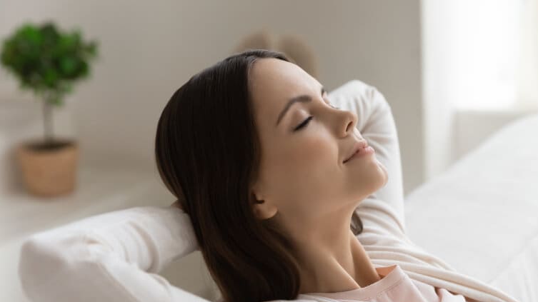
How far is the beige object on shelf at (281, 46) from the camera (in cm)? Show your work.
Edges: (235, 48), (318, 73)
Real size ≈ 26.1 cm
Size in the image = √((318 - 235)² + (73 - 48)²) = 87 px
Focal length ≈ 850 px
Depth = focal length × real size / size in the image = 850 × 26.1 / 87 = 255.0 cm
